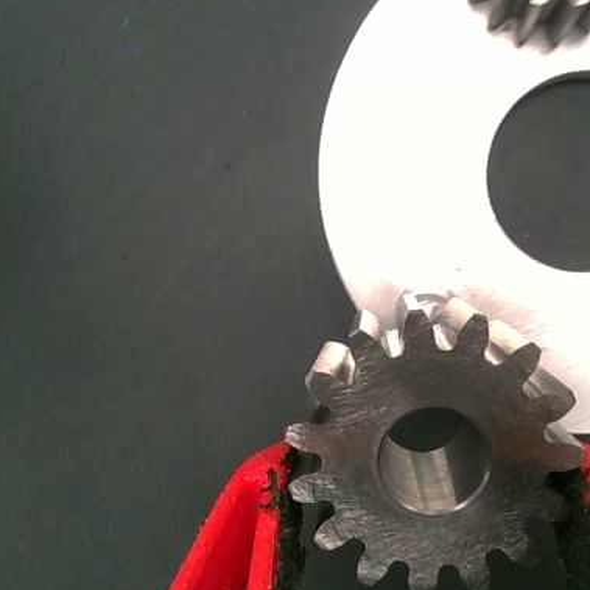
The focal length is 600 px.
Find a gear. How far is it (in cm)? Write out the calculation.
Pixel: (438, 503)
Edge pixels: (318, 358), (525, 525)
Span in pixels = √((525 - 318)² + (525 - 358)²) = 266 px
True span ≈ 3.7 cm
Distance from the camera = focal length × true span / span in pixels = 600 × 3.7 / 266 = 8.3 cm
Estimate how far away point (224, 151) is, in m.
0.164
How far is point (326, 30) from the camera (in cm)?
15.7
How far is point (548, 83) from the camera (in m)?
0.153
